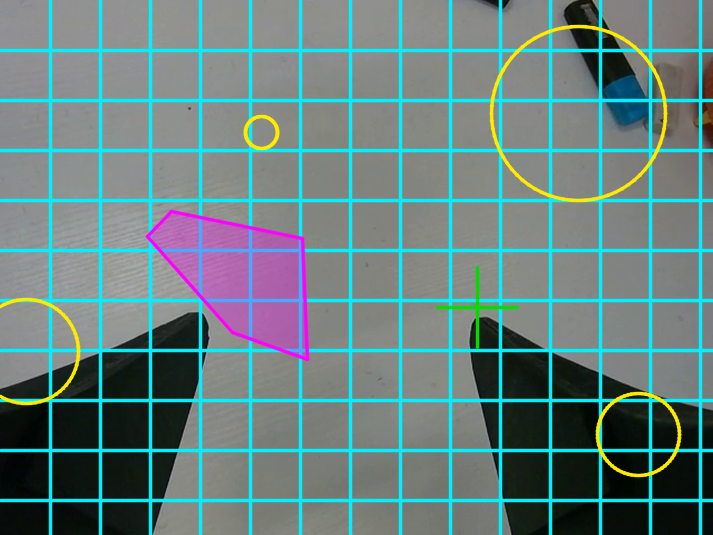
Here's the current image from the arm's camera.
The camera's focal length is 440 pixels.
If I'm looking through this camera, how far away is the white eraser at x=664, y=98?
33.0 centimetres
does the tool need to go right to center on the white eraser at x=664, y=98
yes
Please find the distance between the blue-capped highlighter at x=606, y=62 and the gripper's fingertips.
31.9 centimetres
